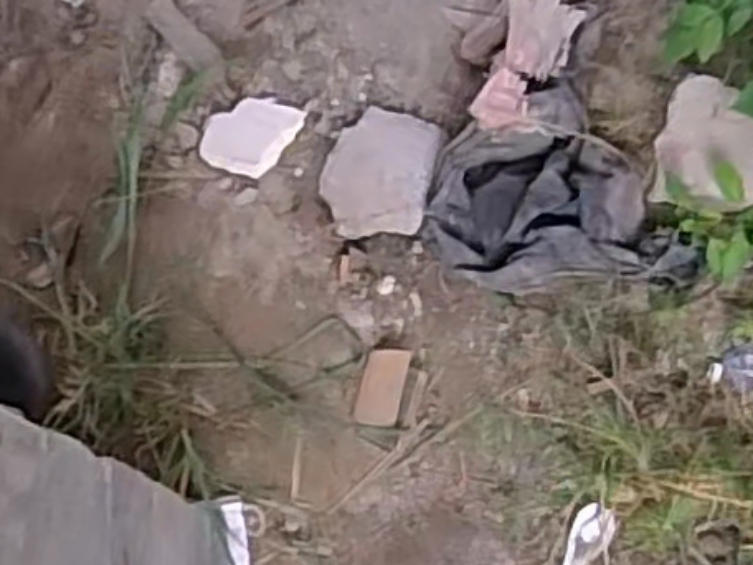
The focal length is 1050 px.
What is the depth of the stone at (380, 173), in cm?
100.0
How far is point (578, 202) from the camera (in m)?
0.922
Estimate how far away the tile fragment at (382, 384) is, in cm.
95.1
